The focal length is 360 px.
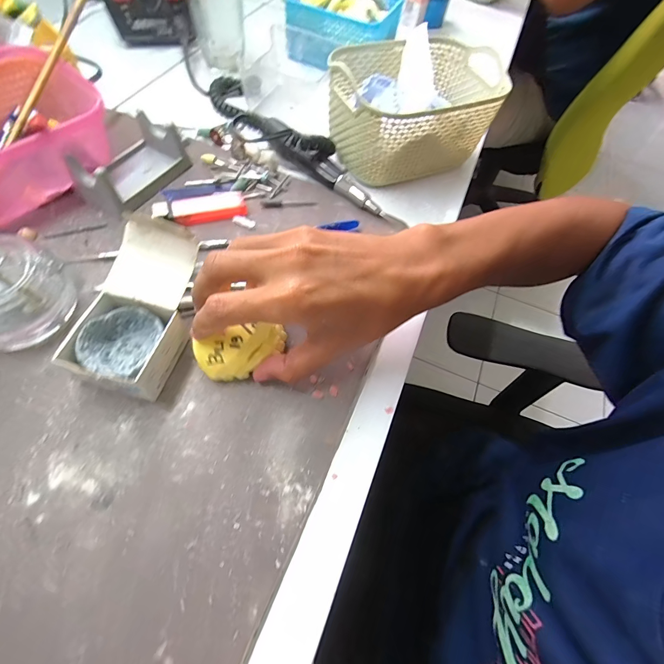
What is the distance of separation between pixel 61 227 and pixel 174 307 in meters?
0.17

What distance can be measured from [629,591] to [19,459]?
1.102 feet

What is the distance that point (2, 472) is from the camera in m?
0.21

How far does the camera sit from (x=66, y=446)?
221 mm

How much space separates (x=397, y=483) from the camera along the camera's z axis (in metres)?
0.45

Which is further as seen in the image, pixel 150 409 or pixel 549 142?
pixel 549 142

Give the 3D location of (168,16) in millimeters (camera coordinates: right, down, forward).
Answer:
(-205, -394, 445)

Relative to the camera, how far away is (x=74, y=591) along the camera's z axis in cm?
18.7

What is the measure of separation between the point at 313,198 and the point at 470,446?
1.231 feet

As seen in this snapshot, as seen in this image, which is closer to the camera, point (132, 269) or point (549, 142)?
point (132, 269)

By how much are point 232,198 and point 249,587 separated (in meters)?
0.30

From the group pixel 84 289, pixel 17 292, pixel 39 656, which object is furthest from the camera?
pixel 84 289

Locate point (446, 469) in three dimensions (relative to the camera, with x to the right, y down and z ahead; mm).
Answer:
(148, 178, 461)

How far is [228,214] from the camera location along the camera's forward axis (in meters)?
0.33

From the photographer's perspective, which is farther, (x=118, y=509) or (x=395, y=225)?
(x=395, y=225)

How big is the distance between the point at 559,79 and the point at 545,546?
1145 mm

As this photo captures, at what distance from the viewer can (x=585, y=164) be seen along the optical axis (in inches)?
43.77

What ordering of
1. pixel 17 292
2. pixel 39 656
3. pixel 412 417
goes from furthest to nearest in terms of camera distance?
pixel 412 417 → pixel 17 292 → pixel 39 656

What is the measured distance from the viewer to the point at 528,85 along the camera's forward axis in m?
0.93

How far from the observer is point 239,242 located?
0.23 meters

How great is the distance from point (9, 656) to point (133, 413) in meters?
0.12

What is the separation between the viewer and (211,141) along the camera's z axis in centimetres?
38.5

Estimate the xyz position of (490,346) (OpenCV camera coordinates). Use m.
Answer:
(0.226, 0.020, 0.507)
